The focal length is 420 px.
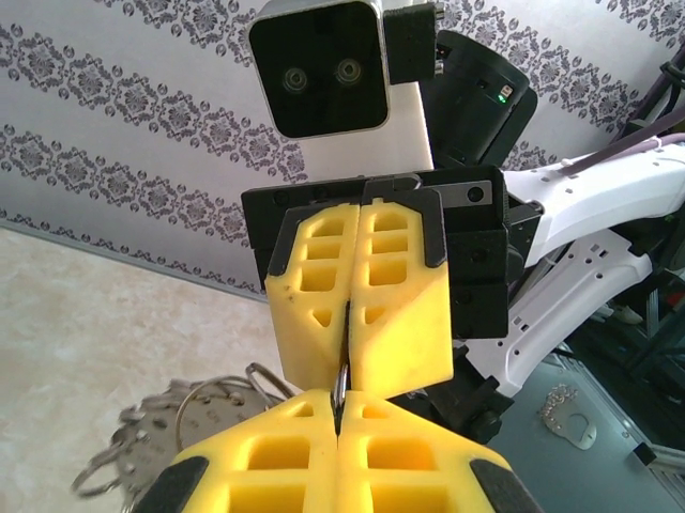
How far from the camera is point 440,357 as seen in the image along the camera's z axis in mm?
111

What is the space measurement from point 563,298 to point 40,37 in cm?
69.6

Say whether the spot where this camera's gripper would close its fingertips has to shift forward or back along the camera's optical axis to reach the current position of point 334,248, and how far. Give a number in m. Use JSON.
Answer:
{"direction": "forward", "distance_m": 0.032}

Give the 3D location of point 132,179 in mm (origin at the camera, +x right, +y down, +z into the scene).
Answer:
(-307, -123, 633)

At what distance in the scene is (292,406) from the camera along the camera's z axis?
0.270ft

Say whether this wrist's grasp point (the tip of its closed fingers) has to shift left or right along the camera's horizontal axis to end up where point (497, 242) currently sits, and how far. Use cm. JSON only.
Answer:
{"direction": "right", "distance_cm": 6.1}

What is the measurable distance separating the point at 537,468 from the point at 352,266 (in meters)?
0.620

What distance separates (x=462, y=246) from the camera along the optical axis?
0.163 meters

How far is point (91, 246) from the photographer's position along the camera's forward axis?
653mm

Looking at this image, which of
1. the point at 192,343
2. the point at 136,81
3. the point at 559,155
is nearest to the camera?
the point at 192,343

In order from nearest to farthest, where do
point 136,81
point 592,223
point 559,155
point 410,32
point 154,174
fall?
point 410,32 < point 592,223 < point 136,81 < point 154,174 < point 559,155

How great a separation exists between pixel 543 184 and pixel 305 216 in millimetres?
234

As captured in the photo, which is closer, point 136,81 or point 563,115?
point 136,81

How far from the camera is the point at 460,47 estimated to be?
206 mm

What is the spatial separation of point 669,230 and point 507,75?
0.922ft

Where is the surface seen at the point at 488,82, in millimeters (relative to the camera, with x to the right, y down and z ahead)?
(76, -88, 207)

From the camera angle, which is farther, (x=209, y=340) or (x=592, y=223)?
(x=209, y=340)

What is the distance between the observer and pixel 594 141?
0.684 m

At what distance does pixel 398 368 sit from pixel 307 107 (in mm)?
96

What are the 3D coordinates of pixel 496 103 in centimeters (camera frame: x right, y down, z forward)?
(8.1, -8.0, 21.2)

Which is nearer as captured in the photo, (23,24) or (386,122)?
(386,122)

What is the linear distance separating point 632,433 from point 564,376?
14.4 cm

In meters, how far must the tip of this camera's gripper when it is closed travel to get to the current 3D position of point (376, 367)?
0.013

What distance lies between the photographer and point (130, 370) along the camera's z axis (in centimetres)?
45.2

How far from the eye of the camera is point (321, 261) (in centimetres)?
12.0

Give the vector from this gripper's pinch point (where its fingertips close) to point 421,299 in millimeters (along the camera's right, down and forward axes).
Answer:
(20, -25, 9)

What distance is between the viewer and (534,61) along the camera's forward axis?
61.1 cm
